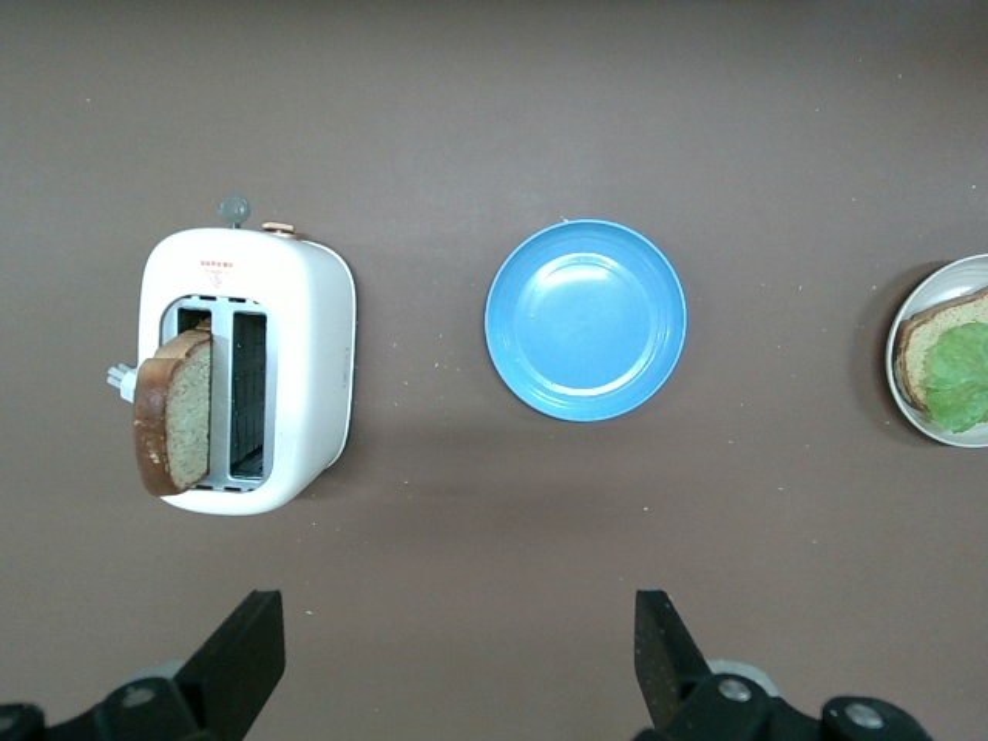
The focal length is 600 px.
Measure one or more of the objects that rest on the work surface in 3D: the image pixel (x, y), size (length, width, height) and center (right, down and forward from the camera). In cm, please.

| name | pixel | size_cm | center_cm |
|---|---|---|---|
| blue plate | [585, 320] | [19.3, 19.3, 2.2] | [9.1, -4.9, 60.1] |

